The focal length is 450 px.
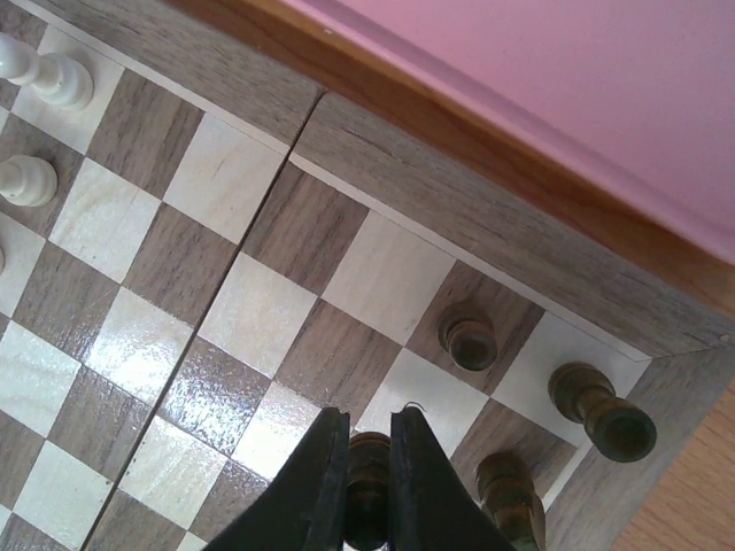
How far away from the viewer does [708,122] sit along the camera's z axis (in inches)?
5.55

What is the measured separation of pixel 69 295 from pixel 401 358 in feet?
0.360

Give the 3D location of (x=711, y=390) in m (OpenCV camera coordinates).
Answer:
(0.098, 0.033, 0.127)

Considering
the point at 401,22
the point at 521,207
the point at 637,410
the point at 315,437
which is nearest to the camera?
the point at 315,437

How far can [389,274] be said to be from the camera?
0.134m

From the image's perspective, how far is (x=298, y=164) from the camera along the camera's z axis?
13.4 centimetres

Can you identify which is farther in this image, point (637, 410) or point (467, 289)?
point (467, 289)

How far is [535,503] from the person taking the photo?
0.378 feet

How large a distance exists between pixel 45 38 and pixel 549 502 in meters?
0.212

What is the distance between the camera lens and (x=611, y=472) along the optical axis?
13.2 centimetres

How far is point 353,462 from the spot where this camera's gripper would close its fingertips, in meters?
0.008

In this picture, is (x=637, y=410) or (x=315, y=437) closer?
(x=315, y=437)

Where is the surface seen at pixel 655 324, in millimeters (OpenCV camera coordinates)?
(82, 14, 127)

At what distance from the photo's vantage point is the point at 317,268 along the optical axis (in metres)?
0.136

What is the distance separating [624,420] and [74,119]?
176 mm

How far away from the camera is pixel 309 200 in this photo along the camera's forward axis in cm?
13.4

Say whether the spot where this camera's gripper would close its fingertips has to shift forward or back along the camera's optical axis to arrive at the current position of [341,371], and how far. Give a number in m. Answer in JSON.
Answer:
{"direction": "forward", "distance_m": 0.043}

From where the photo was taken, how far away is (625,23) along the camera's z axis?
5.56 inches

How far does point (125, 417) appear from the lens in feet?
0.483

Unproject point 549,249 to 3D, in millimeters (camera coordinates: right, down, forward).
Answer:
(52, -7, 128)

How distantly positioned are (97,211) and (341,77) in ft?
0.302

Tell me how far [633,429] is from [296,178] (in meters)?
0.108

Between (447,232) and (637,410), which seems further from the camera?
(447,232)

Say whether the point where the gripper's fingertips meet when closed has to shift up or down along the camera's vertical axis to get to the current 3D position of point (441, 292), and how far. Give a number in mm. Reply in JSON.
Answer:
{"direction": "up", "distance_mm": 29}

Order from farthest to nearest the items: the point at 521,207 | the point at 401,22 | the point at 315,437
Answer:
the point at 401,22 > the point at 521,207 > the point at 315,437

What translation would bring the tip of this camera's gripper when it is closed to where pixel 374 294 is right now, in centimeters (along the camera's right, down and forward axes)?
(0.1, -2.8, 3.9)
